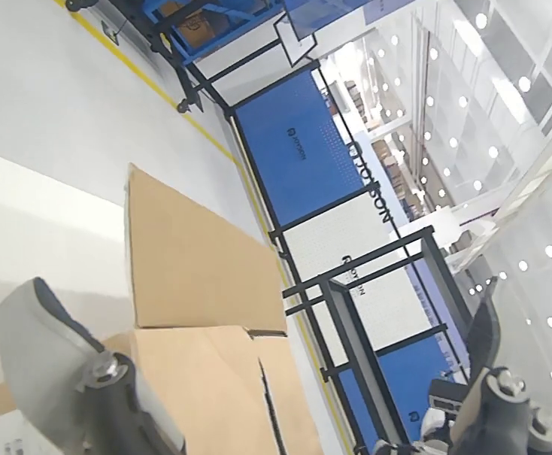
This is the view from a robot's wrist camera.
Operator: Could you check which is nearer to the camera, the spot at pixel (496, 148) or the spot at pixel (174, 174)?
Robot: the spot at pixel (174, 174)
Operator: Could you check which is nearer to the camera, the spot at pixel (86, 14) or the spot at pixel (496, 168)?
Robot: the spot at pixel (86, 14)
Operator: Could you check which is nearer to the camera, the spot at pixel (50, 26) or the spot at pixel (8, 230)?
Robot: the spot at pixel (8, 230)
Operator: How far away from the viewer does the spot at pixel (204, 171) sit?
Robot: 2.82 m
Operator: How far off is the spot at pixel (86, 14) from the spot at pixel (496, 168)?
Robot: 5.15 m
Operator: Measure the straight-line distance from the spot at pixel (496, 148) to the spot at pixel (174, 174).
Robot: 4.70 m
